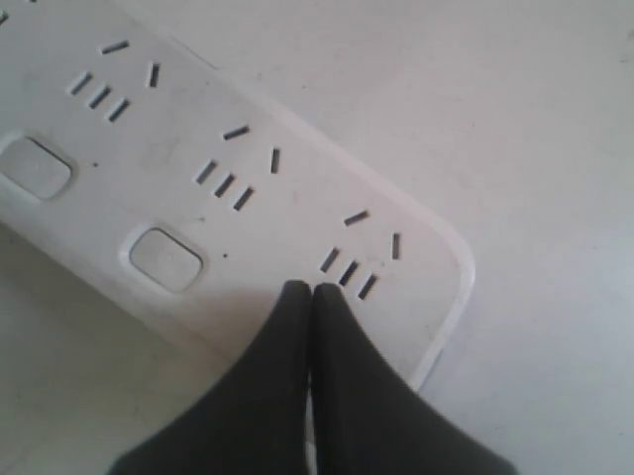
Please report the distance between the lens and the surface at 279,317.
10.2cm
Which has the larger depth value, the surface at 583,356 or the surface at 297,27?
the surface at 297,27
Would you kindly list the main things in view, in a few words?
Power strip, dark gripper, plain pale surface
what is distance of the power strip at 249,212 to the camera
13.3cm
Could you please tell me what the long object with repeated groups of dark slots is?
A power strip
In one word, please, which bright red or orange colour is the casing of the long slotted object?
White
Given the surface at 297,258 and the surface at 459,189, return the one closer to the camera.
the surface at 297,258
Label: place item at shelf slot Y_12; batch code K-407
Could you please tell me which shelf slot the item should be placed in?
Y_12
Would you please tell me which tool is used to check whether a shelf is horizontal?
A spirit level
